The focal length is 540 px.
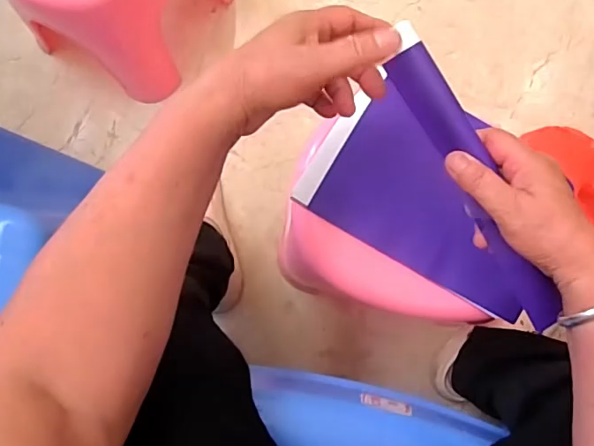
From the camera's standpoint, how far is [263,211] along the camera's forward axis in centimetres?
88.2

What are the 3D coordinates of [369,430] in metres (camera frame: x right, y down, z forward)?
(0.065, 0.204, 0.504)

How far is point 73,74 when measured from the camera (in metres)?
1.001

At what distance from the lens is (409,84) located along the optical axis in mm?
392

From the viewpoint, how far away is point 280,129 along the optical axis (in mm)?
899

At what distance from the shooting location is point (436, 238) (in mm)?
552

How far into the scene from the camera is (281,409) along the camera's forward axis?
1.706 ft

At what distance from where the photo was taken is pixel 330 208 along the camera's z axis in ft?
1.875

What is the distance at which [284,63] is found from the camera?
13.33 inches

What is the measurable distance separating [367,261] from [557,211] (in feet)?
0.841

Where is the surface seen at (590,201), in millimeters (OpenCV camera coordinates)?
(445, -32, 740)

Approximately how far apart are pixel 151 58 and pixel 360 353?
0.588 meters

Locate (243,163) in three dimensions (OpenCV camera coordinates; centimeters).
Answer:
(-9.1, -9.7, 90.0)

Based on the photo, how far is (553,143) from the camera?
77.3 centimetres

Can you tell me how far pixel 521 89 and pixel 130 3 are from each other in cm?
66.1
